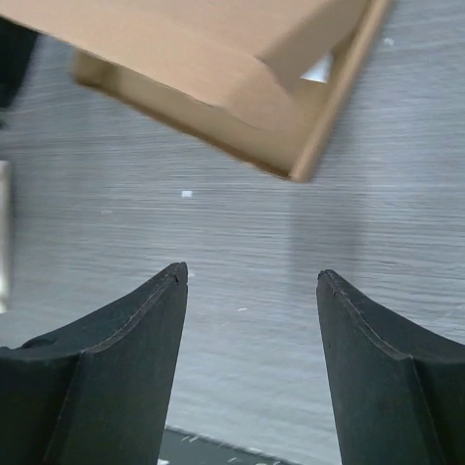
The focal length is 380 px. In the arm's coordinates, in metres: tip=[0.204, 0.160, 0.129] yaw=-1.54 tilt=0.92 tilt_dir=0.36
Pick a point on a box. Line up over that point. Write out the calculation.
Box: at (190, 82)
Going straight down, the gripper lands at: (322, 253)
Offset right in the picture ≈ -0.015 m
Offset up in the picture ≈ 0.070 m
Picture right, in the arm's axes = (cos(yaw), sin(yaw)) = (cos(-1.54), sin(-1.54)) = (0.031, -1.000)
Picture up, in the arm's axes = (-sin(yaw), cos(yaw)) = (1.000, 0.031)
Move = offset right · picture right + offset up · picture up = -0.015 · (0.031, -1.000) + 0.070 · (1.000, 0.031) = (0.070, 0.017) m
Target = tip + move = (0.204, 0.160) + (0.070, 0.017) = (0.274, 0.177) m
Length of the move = √(0.070² + 0.017²) = 0.072 m
Lined up already (within 0.02 m)? 0.072 ≥ 0.02, so no
